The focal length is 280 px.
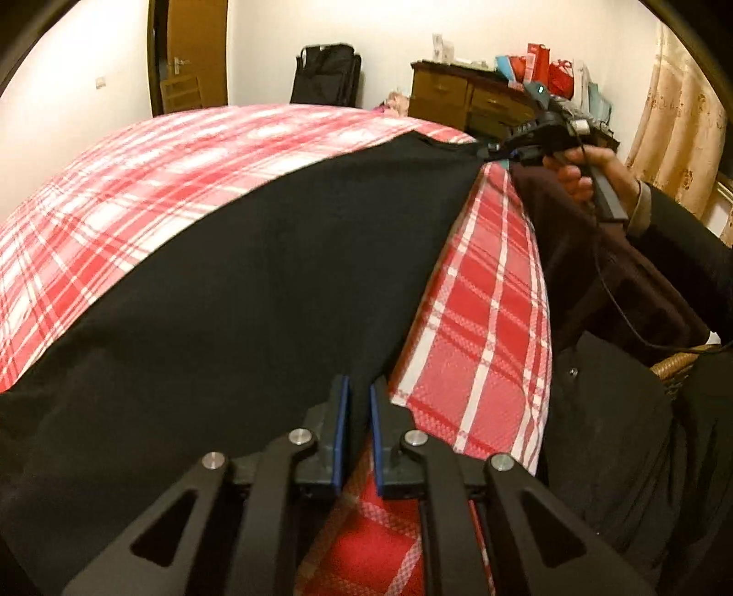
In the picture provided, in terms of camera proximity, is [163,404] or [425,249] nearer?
[163,404]

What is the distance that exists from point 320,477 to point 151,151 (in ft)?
2.023

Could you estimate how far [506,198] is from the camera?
350mm

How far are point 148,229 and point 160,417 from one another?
18.8cm

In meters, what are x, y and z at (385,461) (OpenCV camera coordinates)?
(0.008, 0.042, 0.071)

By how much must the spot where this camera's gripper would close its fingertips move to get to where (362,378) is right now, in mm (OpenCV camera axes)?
(3, -4, 0)

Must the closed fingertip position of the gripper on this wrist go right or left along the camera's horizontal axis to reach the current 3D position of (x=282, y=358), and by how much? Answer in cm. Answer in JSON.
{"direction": "left", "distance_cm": 3.7}

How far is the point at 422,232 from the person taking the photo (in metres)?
0.216

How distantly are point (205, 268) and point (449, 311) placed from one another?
161mm

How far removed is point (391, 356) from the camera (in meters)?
0.139

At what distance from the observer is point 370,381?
12.9 centimetres

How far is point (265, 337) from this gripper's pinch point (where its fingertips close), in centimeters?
5.3

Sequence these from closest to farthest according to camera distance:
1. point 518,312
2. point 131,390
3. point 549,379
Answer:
point 131,390 < point 549,379 < point 518,312

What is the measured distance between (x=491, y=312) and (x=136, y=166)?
1.818 feet

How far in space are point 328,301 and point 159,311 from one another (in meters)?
0.103

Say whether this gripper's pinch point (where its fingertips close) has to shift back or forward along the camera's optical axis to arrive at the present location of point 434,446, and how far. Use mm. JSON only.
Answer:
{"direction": "back", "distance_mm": 59}

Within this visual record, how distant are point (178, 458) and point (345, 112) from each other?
72.3 cm

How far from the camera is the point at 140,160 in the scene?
0.342 metres

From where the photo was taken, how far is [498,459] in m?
0.064

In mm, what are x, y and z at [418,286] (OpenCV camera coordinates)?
(39, -17, 176)

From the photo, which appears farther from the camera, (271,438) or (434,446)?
(271,438)

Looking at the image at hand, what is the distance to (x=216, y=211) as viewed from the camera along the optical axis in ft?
0.660

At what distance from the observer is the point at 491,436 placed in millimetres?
130

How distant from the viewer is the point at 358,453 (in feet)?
0.367

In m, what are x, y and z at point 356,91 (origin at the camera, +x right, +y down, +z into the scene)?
(-0.008, -1.657, 1.628)

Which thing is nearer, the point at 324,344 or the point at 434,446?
the point at 434,446

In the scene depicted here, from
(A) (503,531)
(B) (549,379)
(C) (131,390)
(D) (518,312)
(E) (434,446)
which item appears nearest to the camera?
(A) (503,531)
